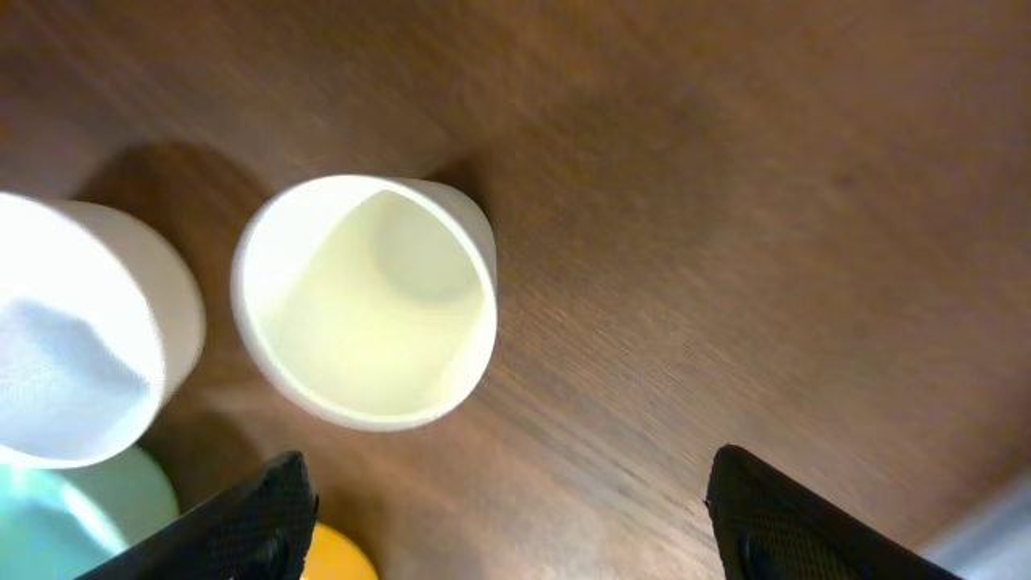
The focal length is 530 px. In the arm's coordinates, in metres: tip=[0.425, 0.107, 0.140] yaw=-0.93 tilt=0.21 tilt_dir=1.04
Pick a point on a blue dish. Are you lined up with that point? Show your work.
Blue dish: at (102, 497)
Where the gripper would land: (543, 280)
Gap right in the image: about -0.202 m
Gap up in the image: about -0.100 m
Image right, in the arm's axes = (cos(yaw), sin(yaw)) = (cos(-0.93), sin(-0.93)) = (0.598, -0.802)
Image up, in the arm's axes = (-sin(yaw), cos(yaw)) = (0.802, 0.598)
Move = gap right * image right + gap up * image up = -0.202 * (0.598, -0.802) + (-0.100) * (0.802, 0.598) = (-0.201, 0.102) m
Goal = tip + move = (0.425, 0.107) + (-0.201, 0.102) = (0.224, 0.209) m
Length of the move = sqrt((-0.201)^2 + 0.102^2) = 0.225 m
Lined up (within 0.02 m)? 0.225 >= 0.02, so no
